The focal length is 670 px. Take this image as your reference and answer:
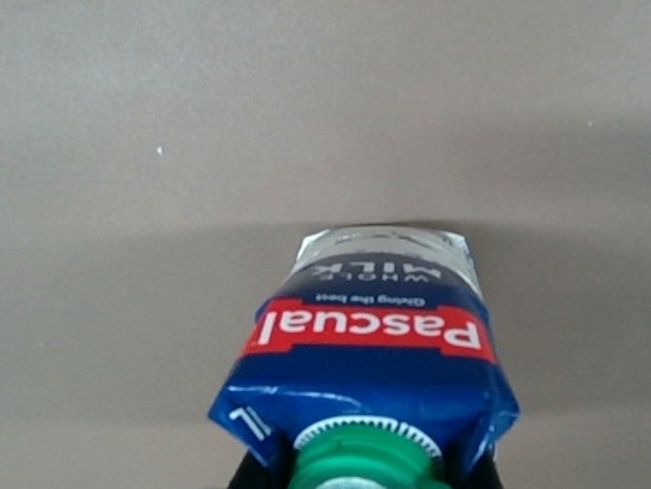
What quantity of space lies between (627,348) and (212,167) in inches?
8.60

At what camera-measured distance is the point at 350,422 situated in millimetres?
135

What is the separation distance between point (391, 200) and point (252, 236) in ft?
0.223

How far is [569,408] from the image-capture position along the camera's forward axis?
324 millimetres

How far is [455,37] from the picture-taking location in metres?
0.292

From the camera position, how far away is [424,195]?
309 mm

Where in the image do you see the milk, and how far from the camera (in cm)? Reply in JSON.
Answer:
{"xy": [369, 367], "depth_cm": 14.1}

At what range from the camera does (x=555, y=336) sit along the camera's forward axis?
0.317 metres

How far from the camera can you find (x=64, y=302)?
0.340 meters

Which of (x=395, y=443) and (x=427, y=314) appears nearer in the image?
(x=395, y=443)

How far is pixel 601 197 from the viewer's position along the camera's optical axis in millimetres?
299

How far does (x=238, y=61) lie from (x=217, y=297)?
111mm

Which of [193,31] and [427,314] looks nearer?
[427,314]

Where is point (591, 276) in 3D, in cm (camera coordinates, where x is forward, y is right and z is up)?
(30.8, 12.8, -1.5)

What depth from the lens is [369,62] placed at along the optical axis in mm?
298

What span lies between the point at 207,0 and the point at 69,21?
0.203 feet

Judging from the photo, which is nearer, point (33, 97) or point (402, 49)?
point (402, 49)

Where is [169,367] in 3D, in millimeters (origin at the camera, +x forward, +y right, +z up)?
(342, -75, -61)
